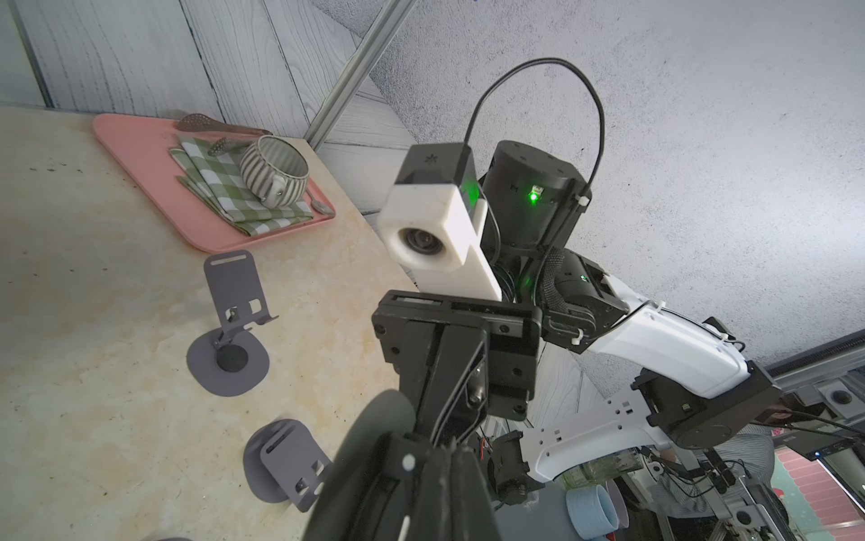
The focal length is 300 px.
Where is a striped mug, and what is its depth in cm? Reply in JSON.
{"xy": [275, 167], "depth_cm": 47.6}
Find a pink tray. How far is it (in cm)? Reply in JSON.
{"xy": [139, 139], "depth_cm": 42.1}
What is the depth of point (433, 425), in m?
0.13
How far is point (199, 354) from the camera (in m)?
0.35
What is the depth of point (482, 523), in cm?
6.3
